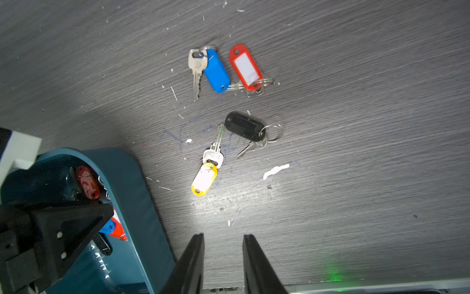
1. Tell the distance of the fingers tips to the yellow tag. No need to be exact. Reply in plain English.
Looks like 12 centimeters.
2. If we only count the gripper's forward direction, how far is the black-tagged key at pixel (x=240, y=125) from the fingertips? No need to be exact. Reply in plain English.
About 12 centimeters.
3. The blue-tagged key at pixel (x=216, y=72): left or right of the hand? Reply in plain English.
For the blue-tagged key at pixel (x=216, y=72), it's left.
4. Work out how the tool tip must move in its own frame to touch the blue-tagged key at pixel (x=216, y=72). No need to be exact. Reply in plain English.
You'd move 1 centimeter left, 8 centimeters up and 13 centimeters forward.
